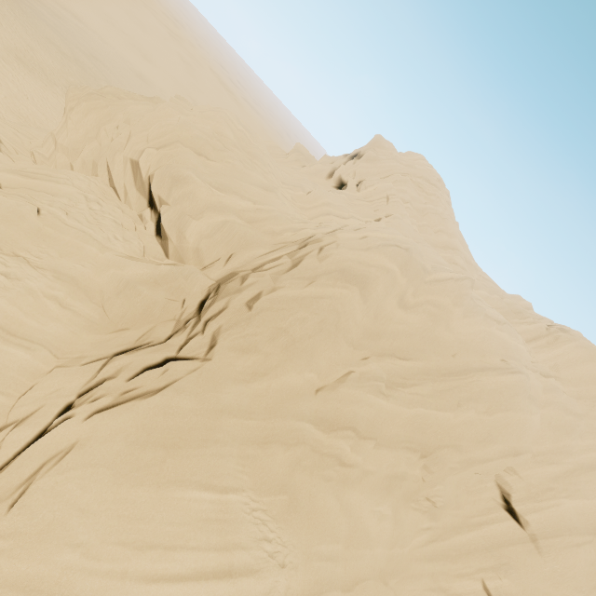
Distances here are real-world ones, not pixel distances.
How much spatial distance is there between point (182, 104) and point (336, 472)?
21.0 metres

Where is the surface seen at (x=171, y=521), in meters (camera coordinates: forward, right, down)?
(7.05, -2.98, 5.27)

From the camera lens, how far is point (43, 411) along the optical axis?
894 centimetres

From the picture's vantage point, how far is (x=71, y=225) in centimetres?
1222

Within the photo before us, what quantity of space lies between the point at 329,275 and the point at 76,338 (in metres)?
9.94

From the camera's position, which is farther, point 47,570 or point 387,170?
point 387,170

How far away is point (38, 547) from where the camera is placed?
20.1 feet

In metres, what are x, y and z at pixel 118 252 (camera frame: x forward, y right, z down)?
(12.89, -7.75, -1.95)

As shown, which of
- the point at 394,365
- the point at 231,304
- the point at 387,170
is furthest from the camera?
the point at 387,170

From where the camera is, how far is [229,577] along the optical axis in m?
6.79

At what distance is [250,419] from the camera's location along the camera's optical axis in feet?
28.7

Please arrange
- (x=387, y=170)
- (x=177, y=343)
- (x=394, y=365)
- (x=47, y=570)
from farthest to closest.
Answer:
(x=387, y=170) > (x=394, y=365) > (x=177, y=343) > (x=47, y=570)

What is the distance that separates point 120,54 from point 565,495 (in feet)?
347

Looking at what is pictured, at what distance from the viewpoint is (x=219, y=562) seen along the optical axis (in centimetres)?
689

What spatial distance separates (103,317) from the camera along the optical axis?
12172mm

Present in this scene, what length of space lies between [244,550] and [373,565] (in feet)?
16.7

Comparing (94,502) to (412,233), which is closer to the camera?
(94,502)

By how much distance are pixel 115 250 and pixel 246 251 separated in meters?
5.77

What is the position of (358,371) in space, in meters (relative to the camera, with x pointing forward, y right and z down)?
(10.73, 2.16, 2.63)

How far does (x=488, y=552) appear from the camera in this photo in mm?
12469

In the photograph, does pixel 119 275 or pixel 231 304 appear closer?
pixel 231 304

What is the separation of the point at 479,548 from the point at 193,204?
18969 millimetres

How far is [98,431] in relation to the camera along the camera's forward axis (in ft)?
24.2
